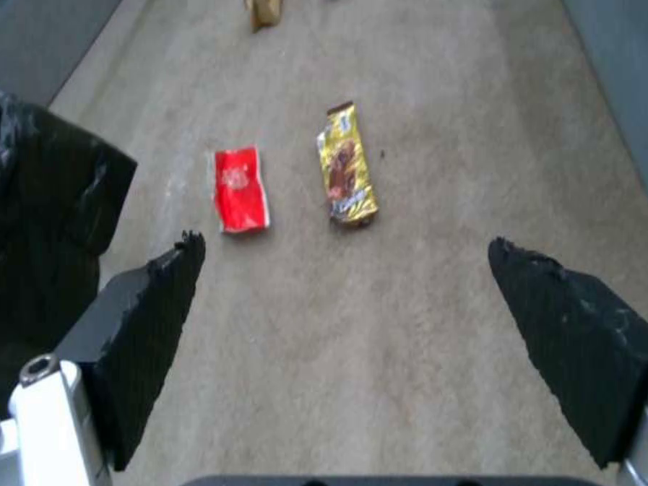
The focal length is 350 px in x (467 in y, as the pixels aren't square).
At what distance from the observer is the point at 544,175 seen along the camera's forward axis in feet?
1.67

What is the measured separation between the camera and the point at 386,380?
0.42 meters

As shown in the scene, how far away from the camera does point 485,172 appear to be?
532 mm

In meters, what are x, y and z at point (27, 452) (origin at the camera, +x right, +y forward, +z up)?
(-0.049, 0.057, -0.026)

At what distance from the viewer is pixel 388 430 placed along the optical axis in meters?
0.39

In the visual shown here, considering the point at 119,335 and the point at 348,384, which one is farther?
the point at 348,384

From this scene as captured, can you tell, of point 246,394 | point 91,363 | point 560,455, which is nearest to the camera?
point 91,363

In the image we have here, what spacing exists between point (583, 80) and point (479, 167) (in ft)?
0.71

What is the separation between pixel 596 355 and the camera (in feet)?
0.27

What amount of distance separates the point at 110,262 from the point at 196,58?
0.47 m

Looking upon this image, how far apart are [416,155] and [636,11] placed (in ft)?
0.98

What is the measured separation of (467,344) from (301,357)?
20.4 centimetres

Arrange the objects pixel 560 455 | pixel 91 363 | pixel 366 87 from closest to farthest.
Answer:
1. pixel 91 363
2. pixel 560 455
3. pixel 366 87

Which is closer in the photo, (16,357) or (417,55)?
(16,357)

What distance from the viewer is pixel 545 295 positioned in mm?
96

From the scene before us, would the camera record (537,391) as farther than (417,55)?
No

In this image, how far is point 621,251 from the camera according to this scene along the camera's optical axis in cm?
43.1

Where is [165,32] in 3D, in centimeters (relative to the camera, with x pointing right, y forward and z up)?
(-45.7, 101.5, 45.7)

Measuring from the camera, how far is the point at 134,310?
0.08 metres

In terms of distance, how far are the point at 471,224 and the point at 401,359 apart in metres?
0.18

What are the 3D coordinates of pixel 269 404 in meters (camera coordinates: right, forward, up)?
(-0.068, 0.438, -0.152)

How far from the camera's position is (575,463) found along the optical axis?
34.4 cm

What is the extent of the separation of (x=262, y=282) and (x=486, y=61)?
1.652ft
